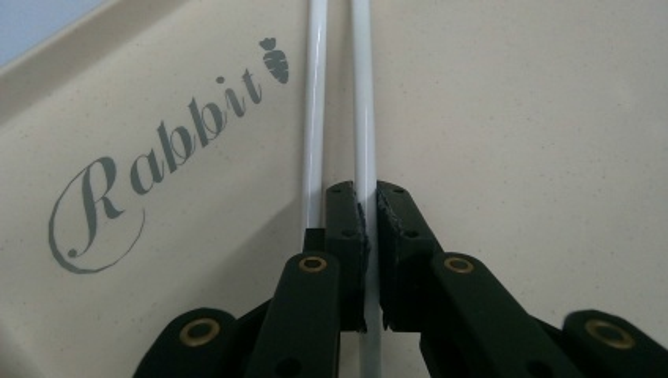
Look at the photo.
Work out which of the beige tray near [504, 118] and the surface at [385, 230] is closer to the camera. surface at [385, 230]
